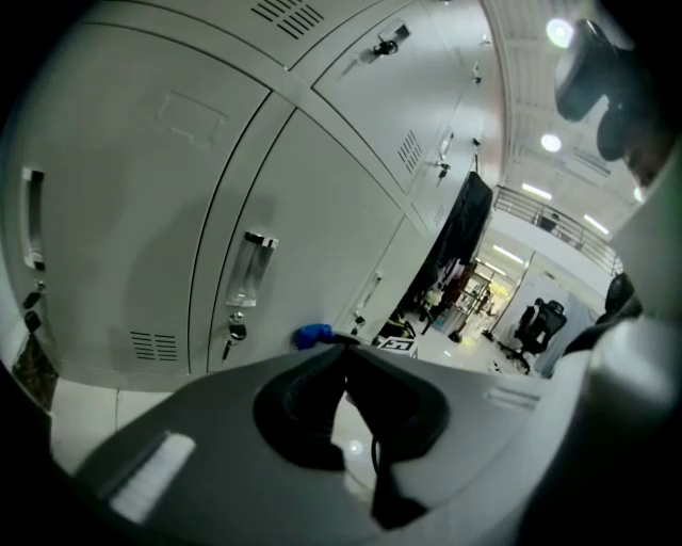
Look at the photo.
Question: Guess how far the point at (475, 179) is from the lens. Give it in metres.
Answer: About 1.005m.

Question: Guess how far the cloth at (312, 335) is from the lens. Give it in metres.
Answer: About 0.298m.

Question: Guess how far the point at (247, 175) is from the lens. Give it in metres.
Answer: About 0.134m.

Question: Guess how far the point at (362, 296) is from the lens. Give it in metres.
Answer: About 0.396m.

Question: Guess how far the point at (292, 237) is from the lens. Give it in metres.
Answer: About 0.203m.

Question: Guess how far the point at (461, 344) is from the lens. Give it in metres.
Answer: About 1.276m.

